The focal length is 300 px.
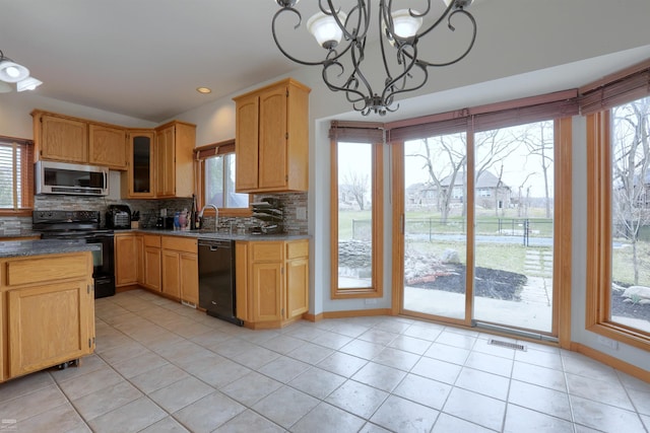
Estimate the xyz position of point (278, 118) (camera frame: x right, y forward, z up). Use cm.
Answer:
(-47, 307, 100)

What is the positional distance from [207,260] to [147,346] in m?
0.97

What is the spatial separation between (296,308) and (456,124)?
239 centimetres

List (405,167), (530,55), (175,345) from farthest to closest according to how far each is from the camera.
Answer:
(405,167)
(175,345)
(530,55)

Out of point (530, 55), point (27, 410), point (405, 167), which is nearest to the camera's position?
point (27, 410)

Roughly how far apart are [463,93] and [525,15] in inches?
23.9

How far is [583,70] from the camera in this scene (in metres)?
2.08

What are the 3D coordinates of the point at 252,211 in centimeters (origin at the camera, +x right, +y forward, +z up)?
(-90, 375, 6)

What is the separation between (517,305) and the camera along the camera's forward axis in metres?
2.76

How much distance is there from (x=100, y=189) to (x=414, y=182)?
4.30 m

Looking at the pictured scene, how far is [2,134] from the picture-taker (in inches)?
144

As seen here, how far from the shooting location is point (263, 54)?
297 cm

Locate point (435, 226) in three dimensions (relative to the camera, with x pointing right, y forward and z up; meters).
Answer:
(1.14, 3.13, -0.11)

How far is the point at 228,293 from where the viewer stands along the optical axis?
3.05 m

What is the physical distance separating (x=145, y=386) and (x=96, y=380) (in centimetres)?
37

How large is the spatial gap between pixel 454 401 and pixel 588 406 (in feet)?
2.49

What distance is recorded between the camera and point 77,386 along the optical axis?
6.38 ft

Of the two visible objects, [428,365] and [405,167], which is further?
[405,167]

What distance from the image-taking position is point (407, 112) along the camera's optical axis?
9.78 feet

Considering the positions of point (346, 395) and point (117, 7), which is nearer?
point (346, 395)

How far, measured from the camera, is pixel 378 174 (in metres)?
3.28

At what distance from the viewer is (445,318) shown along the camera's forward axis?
3043 millimetres

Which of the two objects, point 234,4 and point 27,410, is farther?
point 234,4
